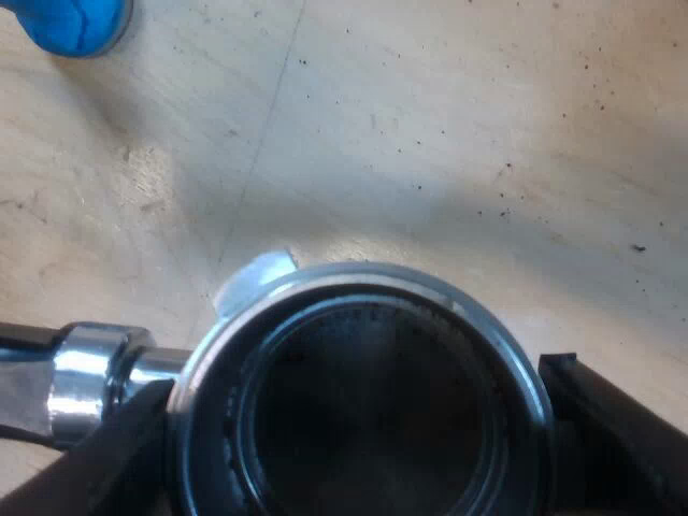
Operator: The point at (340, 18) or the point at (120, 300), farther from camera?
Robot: the point at (120, 300)
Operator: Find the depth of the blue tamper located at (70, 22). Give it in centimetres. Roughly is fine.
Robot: around 25 centimeters
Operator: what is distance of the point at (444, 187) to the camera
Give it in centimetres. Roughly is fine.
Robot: around 24 centimeters
